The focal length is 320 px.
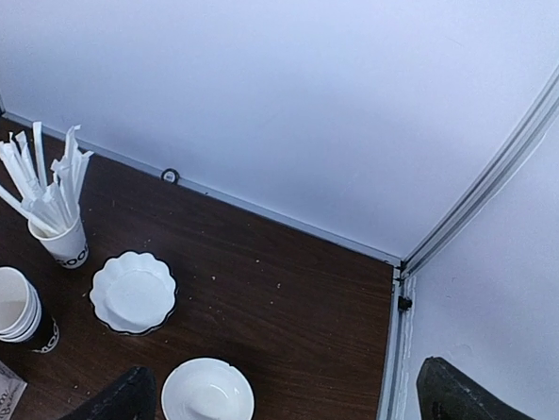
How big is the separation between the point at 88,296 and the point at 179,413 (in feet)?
0.793

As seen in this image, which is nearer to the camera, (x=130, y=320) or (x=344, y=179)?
(x=130, y=320)

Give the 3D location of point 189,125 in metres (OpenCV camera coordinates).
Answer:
(-0.167, -0.158, 0.567)

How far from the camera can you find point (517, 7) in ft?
0.907

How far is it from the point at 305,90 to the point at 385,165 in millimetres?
182

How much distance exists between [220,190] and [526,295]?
584 millimetres

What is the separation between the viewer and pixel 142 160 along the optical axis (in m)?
0.666

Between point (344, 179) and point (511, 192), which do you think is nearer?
point (511, 192)

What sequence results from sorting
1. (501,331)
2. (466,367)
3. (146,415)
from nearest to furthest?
(146,415), (501,331), (466,367)

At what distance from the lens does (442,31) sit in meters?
0.341

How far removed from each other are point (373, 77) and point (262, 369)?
0.461 metres

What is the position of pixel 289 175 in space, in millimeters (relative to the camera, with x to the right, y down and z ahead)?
(19, -64, 589)

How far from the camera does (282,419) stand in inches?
15.78

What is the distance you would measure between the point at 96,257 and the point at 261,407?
368 mm

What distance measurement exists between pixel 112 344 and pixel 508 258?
1.957ft

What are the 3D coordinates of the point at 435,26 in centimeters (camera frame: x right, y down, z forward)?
(20.4, -24.2, 34.0)

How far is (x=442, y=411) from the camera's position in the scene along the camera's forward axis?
2.94 inches

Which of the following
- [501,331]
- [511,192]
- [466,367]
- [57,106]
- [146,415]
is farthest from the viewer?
[57,106]

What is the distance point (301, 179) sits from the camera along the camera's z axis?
23.19 inches

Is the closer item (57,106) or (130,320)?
(130,320)

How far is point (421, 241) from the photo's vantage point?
0.611 meters

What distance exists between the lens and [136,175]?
0.628 m

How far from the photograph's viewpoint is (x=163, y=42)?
1.503ft
